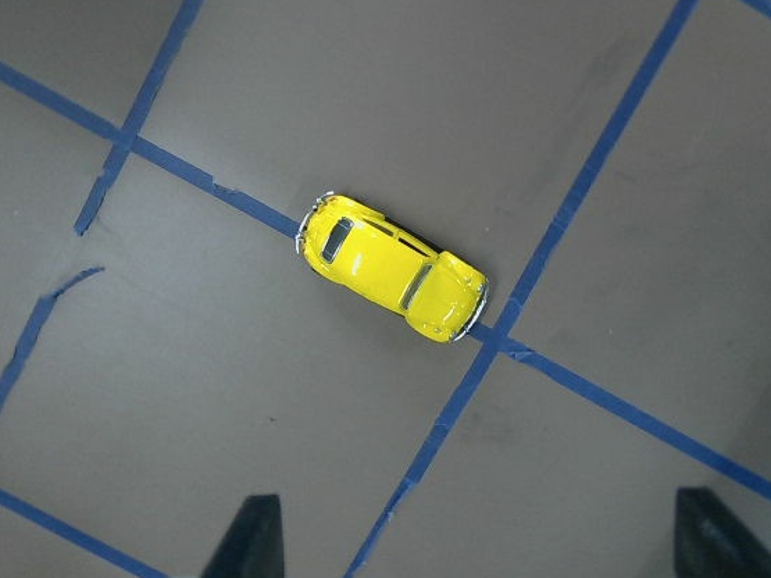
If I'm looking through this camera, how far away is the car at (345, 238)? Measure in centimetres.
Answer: 35.0
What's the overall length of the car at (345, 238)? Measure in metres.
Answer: 0.114
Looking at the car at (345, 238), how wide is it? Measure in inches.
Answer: 1.7
